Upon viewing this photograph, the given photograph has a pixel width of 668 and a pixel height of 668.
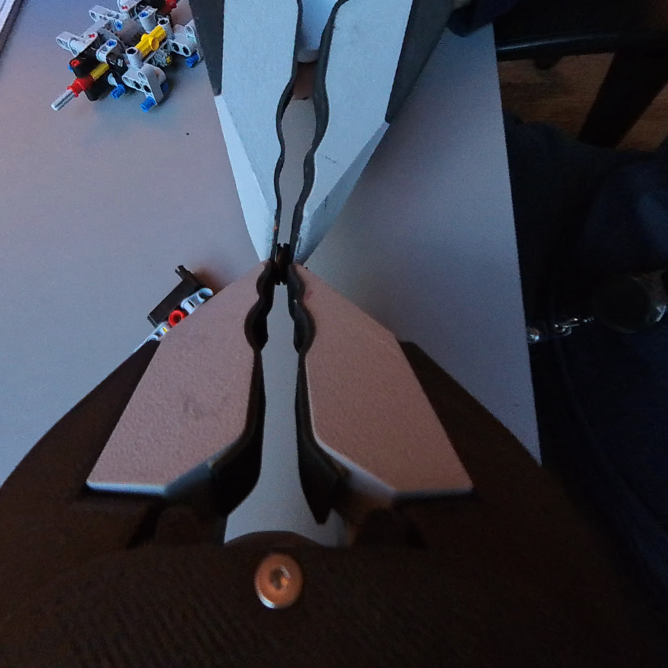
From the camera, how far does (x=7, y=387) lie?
0.174 m

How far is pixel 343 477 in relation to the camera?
70 mm

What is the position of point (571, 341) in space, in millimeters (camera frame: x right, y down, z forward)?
(146, 3, 272)

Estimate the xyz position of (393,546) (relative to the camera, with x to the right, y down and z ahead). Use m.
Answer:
(0.008, 0.030, 0.061)

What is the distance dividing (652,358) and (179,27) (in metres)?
0.337

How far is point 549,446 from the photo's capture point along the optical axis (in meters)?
0.297

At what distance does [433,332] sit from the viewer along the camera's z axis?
0.634 ft

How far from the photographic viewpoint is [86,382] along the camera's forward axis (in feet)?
0.582

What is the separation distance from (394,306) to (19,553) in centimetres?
16.7

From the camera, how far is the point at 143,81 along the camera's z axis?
215 mm

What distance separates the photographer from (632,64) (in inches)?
13.99

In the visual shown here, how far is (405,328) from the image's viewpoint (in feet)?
0.635

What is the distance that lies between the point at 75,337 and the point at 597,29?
15.94 inches

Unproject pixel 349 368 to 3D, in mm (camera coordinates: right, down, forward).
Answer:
(3, 7, 90)

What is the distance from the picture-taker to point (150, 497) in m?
0.062
